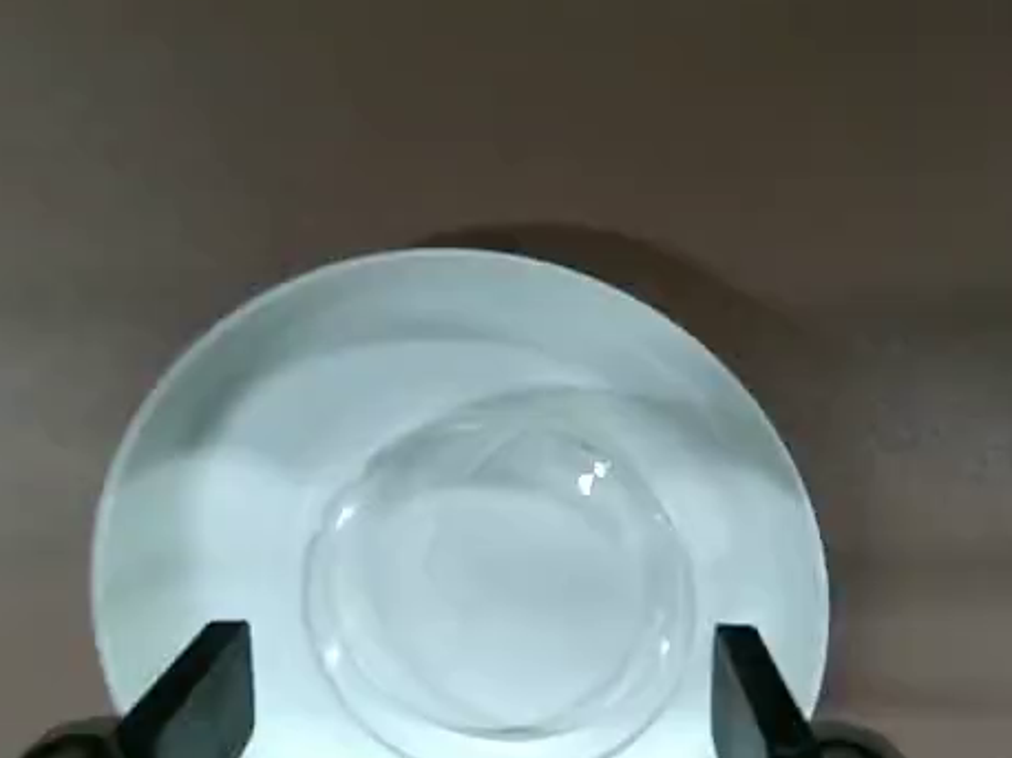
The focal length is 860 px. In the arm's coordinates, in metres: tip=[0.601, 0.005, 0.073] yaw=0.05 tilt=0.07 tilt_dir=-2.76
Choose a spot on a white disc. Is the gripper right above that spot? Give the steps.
White disc: pixel (462, 564)
Spot straight below the gripper: (524, 517)
Error right in the image ≈ -0.017 m
Error up in the image ≈ -0.013 m
Image right, in the arm's axes = (cos(yaw), sin(yaw)) = (cos(0.05), sin(0.05)) = (0.999, 0.050)
Image up, in the arm's axes = (-sin(yaw), cos(yaw)) = (-0.050, 0.999)
Move = error right * image right + error up * image up = -0.017 * (0.999, 0.050) + (-0.013) * (-0.050, 0.999) = (-0.016, -0.014) m
Target = tip + move = (0.601, 0.005) + (-0.016, -0.014) = (0.585, -0.009) m
Length of the move = sqrt((-0.016)^2 + (-0.014)^2) = 0.021 m
Lined up (within 0.02 m)? 0.021 >= 0.02, so no
